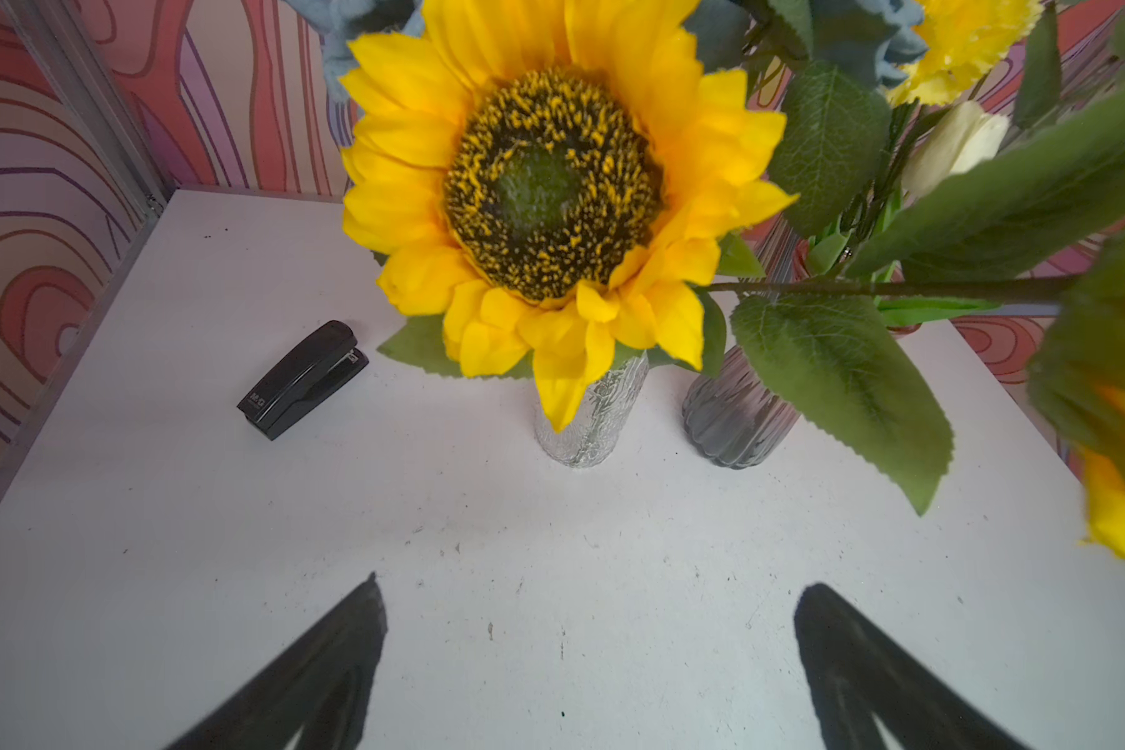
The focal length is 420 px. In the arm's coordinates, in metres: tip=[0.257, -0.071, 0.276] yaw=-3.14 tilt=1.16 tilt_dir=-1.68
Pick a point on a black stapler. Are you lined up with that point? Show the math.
Black stapler: pixel (302, 380)
Spot straight below the gripper: (494, 687)
Error right in the picture ≈ -0.188 m
Error up in the picture ≈ 0.192 m
Picture right, in the arm's axes = (cos(yaw), sin(yaw)) = (cos(-3.14), sin(-3.14)) = (-1.000, -0.002)
Picture up, in the arm's axes = (-sin(yaw), cos(yaw)) = (0.002, -1.000)
Move = error right × picture right + error up × picture up = -0.188 × (-1.000, -0.002) + 0.192 × (0.002, -1.000) = (0.188, -0.192) m
Goal = tip + move = (0.257, -0.071) + (0.188, -0.192) = (0.445, -0.263) m
Distance to move = √(0.188² + (-0.192)²) = 0.269 m
Lined up (within 0.02 m)? 0.269 ≥ 0.02, so no
